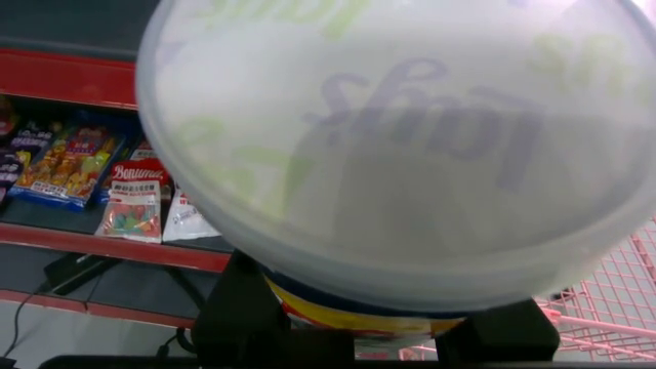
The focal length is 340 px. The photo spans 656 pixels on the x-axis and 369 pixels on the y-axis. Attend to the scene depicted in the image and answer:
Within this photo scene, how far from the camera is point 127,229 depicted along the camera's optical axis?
639 millimetres

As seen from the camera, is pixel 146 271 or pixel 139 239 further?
pixel 146 271

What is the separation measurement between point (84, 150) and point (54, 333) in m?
0.676

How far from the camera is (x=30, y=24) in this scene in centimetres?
30.8

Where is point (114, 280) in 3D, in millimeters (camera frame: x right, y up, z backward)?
(-627, -282, -992)

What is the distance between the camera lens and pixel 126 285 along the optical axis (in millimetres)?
986

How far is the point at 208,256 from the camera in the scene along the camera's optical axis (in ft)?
2.087

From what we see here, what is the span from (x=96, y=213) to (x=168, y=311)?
16.59 inches

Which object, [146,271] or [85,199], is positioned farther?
[146,271]

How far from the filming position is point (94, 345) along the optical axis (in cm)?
100.0

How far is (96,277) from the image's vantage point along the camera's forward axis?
99.7 centimetres

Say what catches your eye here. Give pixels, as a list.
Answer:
- pink cart (615, 328)

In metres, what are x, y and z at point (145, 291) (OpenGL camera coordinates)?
(-0.527, -0.310, -0.976)

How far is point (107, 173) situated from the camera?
69.4cm

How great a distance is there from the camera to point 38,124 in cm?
77.1

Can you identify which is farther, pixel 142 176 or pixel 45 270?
pixel 45 270

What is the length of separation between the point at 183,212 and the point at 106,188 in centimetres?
18.4

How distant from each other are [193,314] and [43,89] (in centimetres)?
80.2
